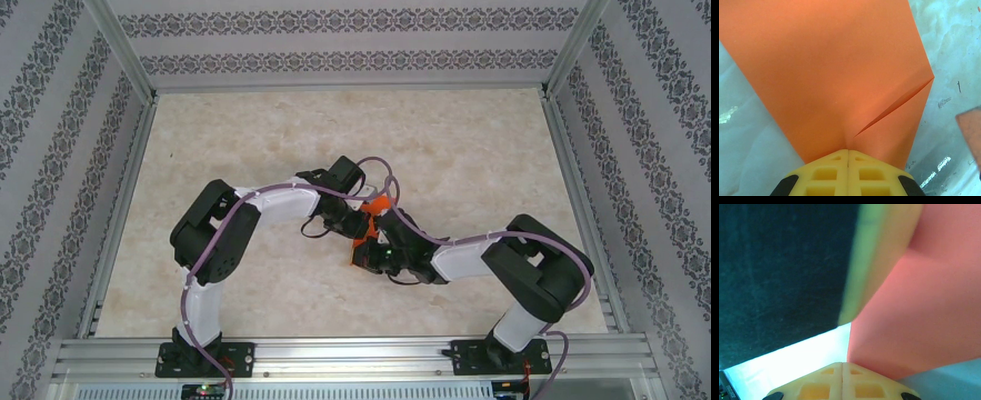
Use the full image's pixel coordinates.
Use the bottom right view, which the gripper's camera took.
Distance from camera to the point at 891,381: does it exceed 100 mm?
No
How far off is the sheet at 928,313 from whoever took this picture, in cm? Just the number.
6.7
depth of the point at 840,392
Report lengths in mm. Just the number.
63
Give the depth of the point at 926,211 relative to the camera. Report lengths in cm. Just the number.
6.1
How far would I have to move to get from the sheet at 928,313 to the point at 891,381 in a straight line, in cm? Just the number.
2.9
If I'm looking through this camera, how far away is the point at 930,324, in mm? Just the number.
67
